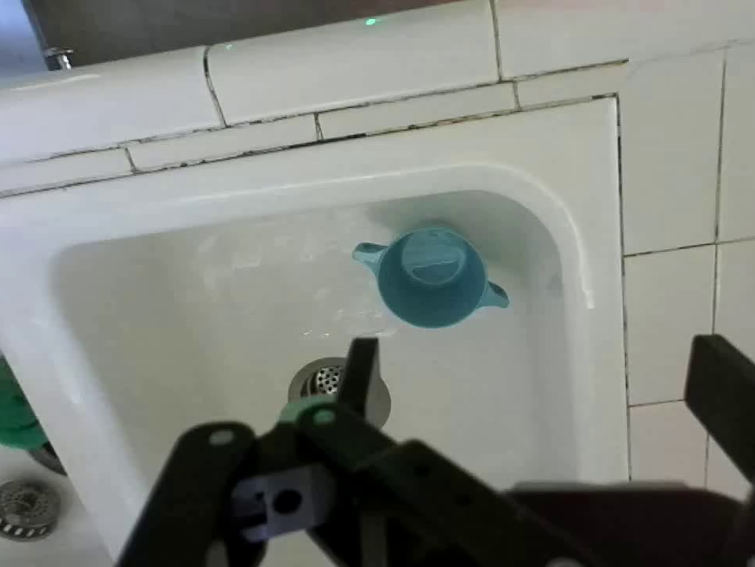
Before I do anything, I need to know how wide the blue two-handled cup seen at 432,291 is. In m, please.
0.099 m.
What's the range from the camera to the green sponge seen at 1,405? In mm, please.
600 mm.
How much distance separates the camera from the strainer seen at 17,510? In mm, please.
666 mm.
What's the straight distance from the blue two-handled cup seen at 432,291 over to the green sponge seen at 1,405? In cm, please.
46.6 cm.
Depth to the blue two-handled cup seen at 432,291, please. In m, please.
0.549 m.
